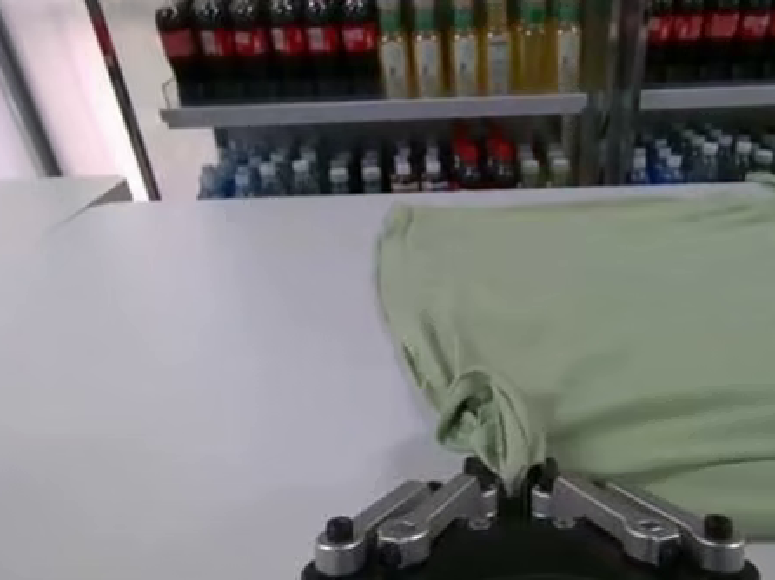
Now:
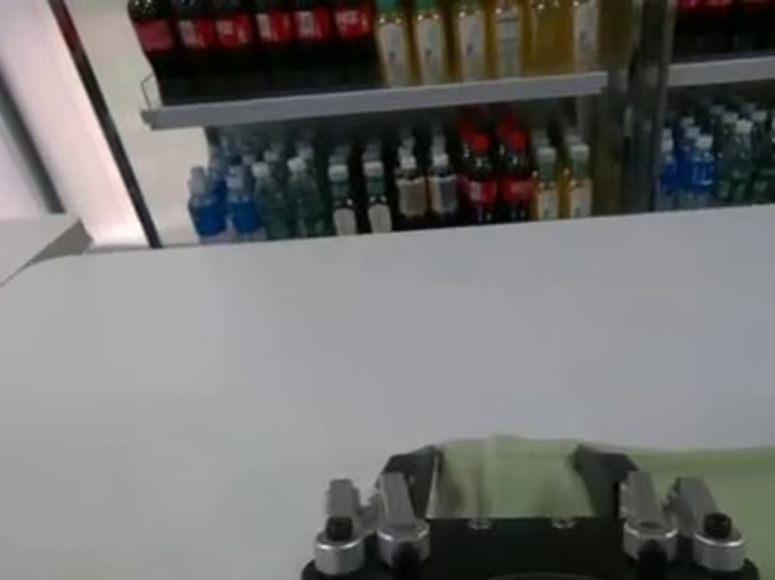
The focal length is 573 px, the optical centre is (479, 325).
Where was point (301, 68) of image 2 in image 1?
[309, 78]
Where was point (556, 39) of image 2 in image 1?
[542, 62]
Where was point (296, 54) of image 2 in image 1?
[306, 66]
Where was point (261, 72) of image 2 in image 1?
[273, 80]
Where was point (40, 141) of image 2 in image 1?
[55, 139]
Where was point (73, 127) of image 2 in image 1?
[87, 128]
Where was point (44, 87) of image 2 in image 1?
[62, 89]
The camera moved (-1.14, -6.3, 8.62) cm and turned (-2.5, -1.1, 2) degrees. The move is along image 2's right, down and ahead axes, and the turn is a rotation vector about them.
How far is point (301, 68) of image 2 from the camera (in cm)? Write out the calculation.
In image 1: (309, 78)
Lens distortion: small
Without the rotation = (309, 78) rotated by (2.5, 1.1, -2) degrees = (309, 55)
Disparity in y = 55 - 68 = -13 px
Pixels from centre = 55 - 325 = -270 px
Depth = (focal length * move down - pixels from centre * move ahead) / disparity = (573 * (-6.3) - (-270) * 8.62) / (-13) = (-3609.9 - (-2327.4)) / (-13) = -1282.5 / (-13) = 98.7 cm
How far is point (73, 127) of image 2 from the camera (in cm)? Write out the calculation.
In image 1: (87, 128)
Lens distortion: small
Without the rotation = (87, 128) rotated by (2.5, 1.1, -2) degrees = (90, 116)
Disparity in x = 90 - 73 = 17 px
Pixels from centre = 90 - 479 = -389 px
Depth = (focal length * move right - pixels from centre * move ahead) / disparity = (573 * (-1.14) - (-389) * 8.62) / 17 = (-653.22 - (-3353.18)) / 17 = 2699.96 / 17 = 158.8 cm
